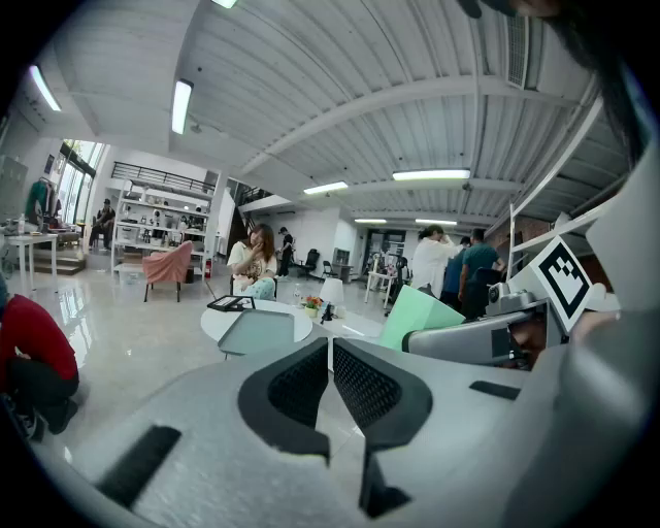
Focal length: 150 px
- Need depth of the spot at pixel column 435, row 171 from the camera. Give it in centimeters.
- 190.8 cm
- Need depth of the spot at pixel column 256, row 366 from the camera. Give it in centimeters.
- 6.3 cm
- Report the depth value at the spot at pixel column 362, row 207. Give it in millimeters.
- 5181 mm
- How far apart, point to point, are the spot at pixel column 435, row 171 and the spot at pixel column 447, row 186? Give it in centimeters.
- 113.8 cm
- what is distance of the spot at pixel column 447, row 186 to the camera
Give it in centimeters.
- 263.1 cm
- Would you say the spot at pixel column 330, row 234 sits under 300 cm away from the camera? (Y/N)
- N
